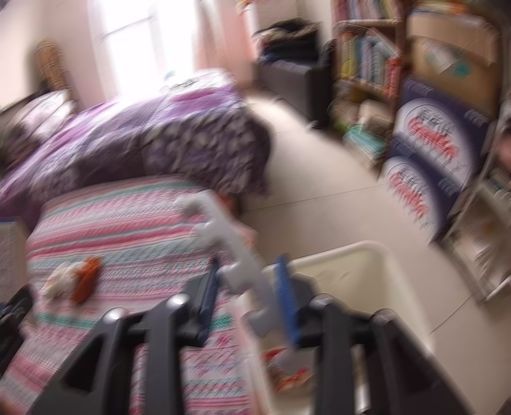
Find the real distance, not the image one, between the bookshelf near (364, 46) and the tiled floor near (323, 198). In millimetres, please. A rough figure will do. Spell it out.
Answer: Seven hundred fifty-four millimetres
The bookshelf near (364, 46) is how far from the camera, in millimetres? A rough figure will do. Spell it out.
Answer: Six hundred sixty-nine millimetres
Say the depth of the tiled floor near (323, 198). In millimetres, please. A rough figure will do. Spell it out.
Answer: Seven hundred sixty-two millimetres
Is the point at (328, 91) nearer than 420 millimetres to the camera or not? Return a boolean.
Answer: False
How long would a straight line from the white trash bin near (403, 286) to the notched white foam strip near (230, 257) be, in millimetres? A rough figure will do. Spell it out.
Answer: Two hundred sixty-five millimetres
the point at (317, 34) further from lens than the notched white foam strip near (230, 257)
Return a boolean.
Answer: True
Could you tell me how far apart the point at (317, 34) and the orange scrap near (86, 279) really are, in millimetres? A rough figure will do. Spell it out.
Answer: Two thousand twenty-four millimetres
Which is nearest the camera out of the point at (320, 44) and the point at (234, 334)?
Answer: The point at (234, 334)
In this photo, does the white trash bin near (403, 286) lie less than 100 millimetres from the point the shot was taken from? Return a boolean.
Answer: False
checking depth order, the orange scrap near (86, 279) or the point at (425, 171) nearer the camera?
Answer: The orange scrap near (86, 279)
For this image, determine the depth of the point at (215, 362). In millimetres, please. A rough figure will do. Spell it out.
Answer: One hundred eighty-nine millimetres
